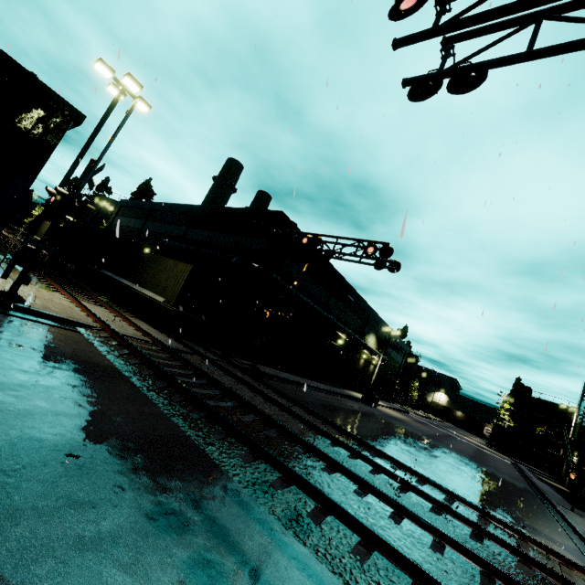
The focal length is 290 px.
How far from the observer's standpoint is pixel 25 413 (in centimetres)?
430

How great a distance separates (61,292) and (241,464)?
46.5ft

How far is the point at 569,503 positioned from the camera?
21422mm

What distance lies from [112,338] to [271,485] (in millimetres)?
7974

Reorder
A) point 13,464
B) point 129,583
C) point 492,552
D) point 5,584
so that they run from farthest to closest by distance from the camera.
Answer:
point 492,552, point 13,464, point 129,583, point 5,584

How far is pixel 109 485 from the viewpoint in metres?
3.63

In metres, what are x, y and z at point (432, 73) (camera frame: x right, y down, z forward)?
(2.70, -4.22, 5.64)

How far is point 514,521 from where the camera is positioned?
34.4ft

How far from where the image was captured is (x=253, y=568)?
3354 millimetres

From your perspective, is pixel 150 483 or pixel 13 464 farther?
pixel 150 483

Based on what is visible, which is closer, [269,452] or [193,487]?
[193,487]

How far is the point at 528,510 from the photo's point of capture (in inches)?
535

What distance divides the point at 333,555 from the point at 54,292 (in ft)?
53.5

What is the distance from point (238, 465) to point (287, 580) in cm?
221

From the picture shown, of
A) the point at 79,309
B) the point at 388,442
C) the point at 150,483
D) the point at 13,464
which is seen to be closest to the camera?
the point at 13,464

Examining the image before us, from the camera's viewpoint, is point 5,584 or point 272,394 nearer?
point 5,584

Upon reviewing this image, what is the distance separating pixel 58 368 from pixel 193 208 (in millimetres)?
24807

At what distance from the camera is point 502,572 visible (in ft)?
16.5

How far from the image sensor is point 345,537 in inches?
175

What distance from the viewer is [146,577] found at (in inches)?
107

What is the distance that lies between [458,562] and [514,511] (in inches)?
401

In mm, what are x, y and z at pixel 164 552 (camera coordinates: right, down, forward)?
(-1337, 2707, 3045)

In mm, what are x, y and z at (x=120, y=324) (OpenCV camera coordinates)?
(-7768, 1422, 13188)
